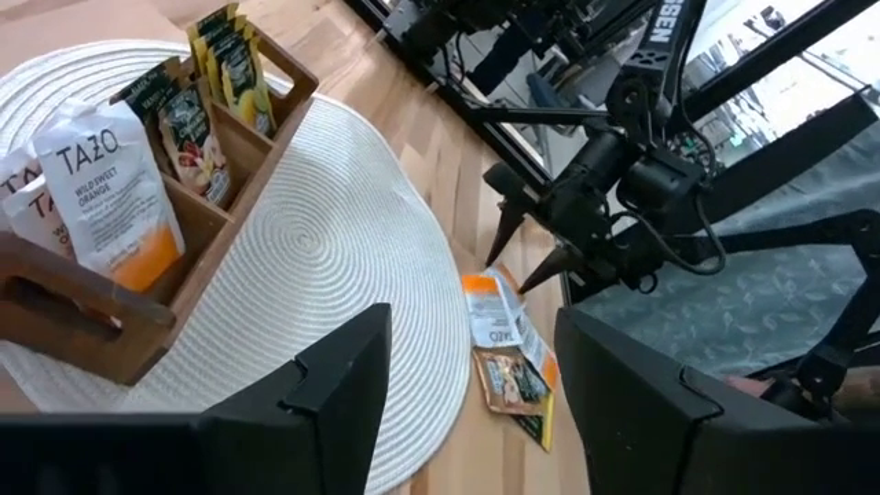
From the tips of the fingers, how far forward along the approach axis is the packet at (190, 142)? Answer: Around 0.156 meters.
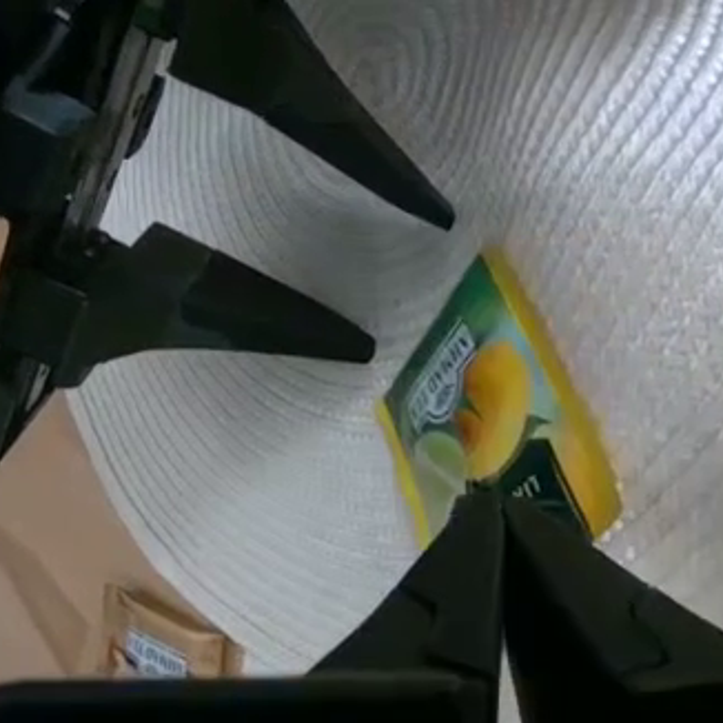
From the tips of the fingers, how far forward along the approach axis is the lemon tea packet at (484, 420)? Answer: Around 0.075 meters.
